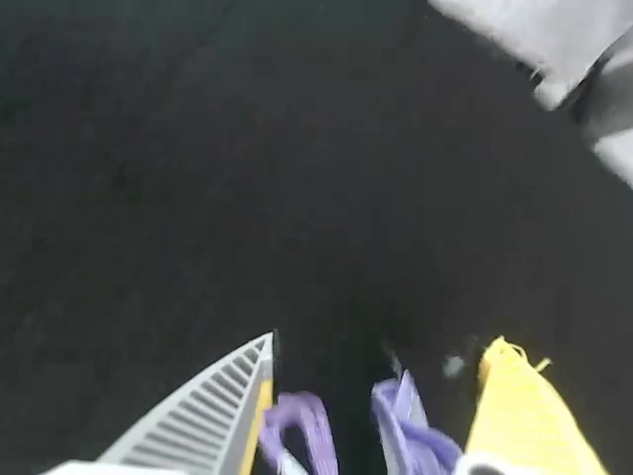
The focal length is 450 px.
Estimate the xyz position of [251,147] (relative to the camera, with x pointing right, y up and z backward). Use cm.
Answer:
(-3.6, 5.7, -29.7)

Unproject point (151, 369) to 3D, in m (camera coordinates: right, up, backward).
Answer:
(-0.092, -0.081, -0.268)

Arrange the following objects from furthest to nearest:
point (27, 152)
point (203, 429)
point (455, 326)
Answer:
point (455, 326)
point (27, 152)
point (203, 429)

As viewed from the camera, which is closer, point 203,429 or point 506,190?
point 203,429

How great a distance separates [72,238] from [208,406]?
0.653 feet

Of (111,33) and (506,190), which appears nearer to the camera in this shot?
(111,33)

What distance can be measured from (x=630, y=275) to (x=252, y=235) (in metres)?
0.369

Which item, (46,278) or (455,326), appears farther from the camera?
(455,326)

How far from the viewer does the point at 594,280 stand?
40.8 centimetres

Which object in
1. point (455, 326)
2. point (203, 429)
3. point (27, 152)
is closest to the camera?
point (203, 429)

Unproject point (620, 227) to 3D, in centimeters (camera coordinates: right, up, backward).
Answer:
(29.6, 0.7, -42.3)

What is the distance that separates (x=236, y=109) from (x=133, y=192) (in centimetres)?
8.5

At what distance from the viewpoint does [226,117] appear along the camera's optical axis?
0.958ft

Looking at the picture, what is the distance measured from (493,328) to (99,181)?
30.8 cm

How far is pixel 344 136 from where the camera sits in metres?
0.323

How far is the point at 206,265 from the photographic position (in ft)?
0.926

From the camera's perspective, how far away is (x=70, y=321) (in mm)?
254

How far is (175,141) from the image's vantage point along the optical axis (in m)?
0.280

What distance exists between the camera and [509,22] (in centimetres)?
45.0

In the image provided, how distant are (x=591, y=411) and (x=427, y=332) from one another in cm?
19.3

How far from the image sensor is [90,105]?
0.863ft

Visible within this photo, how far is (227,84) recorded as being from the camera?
0.294 m

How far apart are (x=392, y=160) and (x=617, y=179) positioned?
0.246 m
